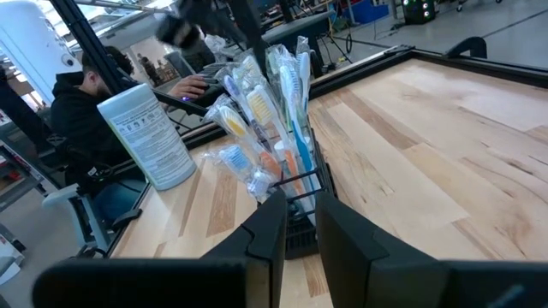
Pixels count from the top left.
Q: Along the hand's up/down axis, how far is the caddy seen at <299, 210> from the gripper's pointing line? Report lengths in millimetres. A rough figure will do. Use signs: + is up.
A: -86
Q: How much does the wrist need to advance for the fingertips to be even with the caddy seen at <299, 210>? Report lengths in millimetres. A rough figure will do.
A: 134
